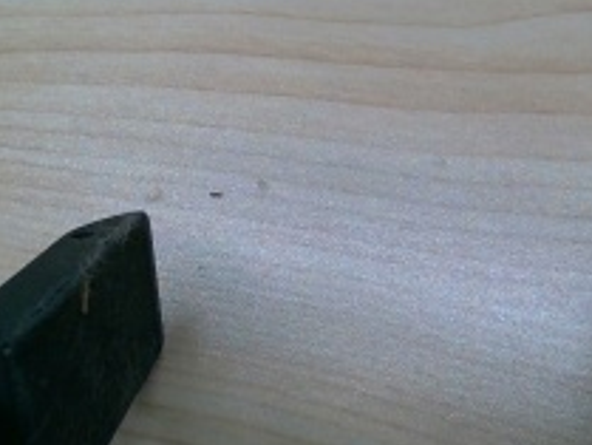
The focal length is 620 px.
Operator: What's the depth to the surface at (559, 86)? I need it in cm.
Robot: 11.8
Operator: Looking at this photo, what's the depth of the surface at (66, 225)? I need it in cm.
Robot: 11.5
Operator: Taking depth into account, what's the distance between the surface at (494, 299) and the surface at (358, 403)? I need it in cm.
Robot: 2.8
